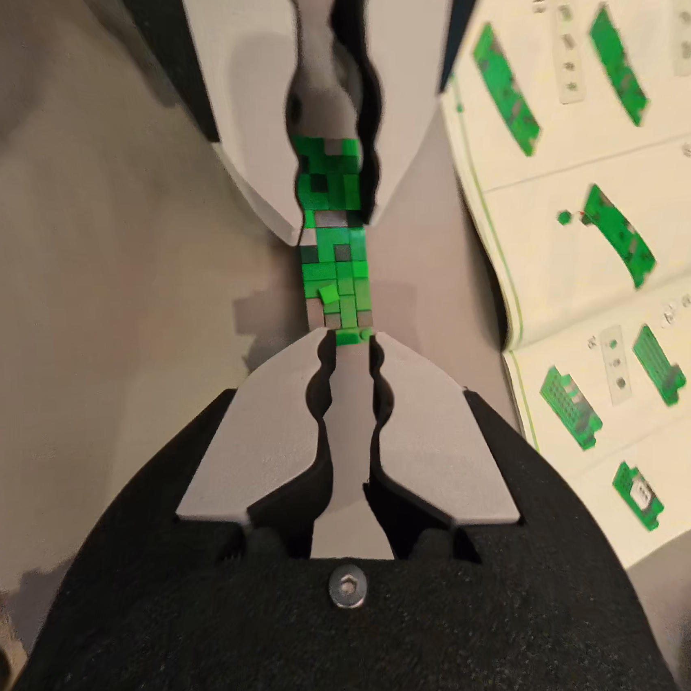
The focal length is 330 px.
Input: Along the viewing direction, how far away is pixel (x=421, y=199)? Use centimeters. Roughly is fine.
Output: Approximately 18 cm
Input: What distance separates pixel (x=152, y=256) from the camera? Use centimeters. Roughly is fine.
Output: Approximately 16 cm
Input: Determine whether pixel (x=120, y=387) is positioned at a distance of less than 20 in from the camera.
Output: Yes
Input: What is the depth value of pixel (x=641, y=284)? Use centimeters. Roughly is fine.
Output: Approximately 20 cm
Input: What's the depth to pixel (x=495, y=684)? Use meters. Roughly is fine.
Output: Approximately 0.04 m
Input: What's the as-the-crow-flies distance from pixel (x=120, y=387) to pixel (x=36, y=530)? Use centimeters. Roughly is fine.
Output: Approximately 8 cm
